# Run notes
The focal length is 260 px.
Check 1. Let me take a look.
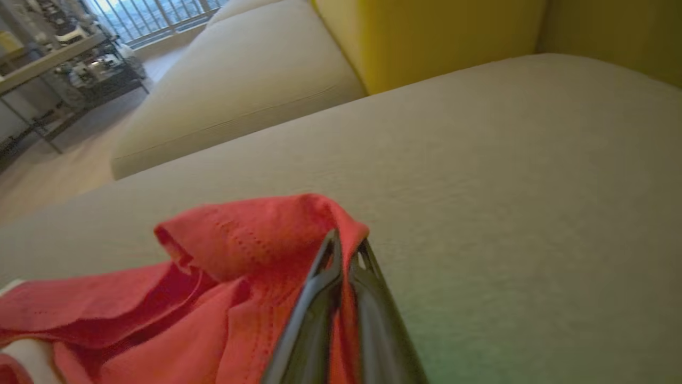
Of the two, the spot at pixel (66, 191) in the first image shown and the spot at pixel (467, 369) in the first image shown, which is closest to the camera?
the spot at pixel (467, 369) in the first image shown
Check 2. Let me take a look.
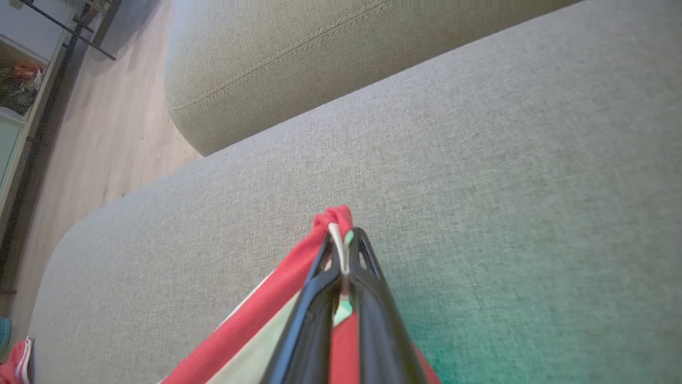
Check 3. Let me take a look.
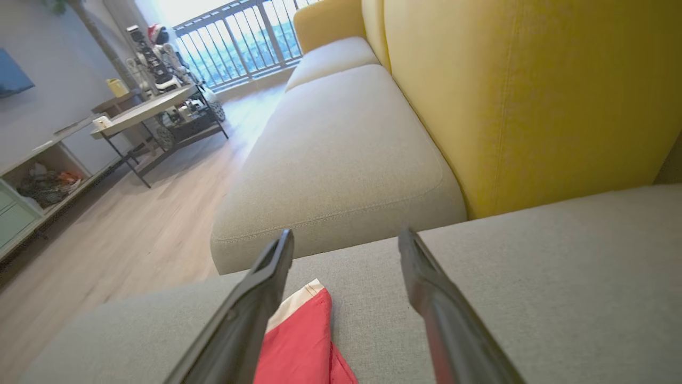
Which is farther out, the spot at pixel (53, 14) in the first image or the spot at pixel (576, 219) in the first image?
the spot at pixel (53, 14) in the first image
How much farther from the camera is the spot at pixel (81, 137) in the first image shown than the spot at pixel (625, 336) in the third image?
140.4 centimetres
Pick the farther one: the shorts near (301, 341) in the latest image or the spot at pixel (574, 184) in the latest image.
the spot at pixel (574, 184) in the latest image
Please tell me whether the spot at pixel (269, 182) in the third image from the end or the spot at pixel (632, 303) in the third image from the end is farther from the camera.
the spot at pixel (269, 182) in the third image from the end
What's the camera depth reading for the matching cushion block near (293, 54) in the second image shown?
32.5 centimetres
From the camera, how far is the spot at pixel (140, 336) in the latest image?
37.3 centimetres
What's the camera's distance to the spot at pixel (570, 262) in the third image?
27.9 centimetres
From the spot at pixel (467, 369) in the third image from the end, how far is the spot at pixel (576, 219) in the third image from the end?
12.1 centimetres
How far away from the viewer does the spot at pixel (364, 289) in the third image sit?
32.4 centimetres
